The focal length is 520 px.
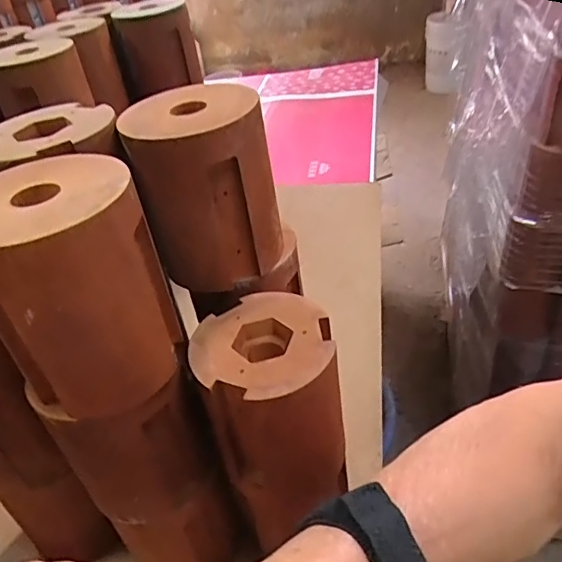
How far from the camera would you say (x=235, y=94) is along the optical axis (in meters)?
0.28

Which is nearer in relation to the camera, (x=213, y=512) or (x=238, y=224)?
(x=238, y=224)

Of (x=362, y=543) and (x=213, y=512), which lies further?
(x=213, y=512)

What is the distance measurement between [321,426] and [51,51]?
0.38m

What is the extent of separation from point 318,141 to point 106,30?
51.6 cm

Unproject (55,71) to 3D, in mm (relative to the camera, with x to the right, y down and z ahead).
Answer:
(-187, -174, 428)

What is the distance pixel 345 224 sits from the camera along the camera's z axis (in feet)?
2.17

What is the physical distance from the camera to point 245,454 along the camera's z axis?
0.29 metres

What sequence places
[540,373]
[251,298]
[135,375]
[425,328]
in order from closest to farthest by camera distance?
[135,375]
[251,298]
[540,373]
[425,328]

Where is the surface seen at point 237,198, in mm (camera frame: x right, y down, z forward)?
(-25, -46, 289)

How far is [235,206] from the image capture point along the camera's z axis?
0.952 feet

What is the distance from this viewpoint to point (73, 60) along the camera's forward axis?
44.8cm

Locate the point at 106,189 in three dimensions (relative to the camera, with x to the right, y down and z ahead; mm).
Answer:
(-72, -38, 213)

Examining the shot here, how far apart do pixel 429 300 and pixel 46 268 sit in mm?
1466

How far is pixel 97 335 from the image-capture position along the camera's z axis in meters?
0.22

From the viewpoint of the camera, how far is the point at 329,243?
674 mm

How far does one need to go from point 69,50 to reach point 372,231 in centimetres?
38.2

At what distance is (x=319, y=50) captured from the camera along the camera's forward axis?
2.13m

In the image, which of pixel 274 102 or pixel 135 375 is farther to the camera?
pixel 274 102

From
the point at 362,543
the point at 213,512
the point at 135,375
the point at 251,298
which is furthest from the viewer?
the point at 213,512

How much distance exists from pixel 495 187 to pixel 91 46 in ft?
1.79

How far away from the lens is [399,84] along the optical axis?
1.98m

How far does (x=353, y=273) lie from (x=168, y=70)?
31.9 centimetres
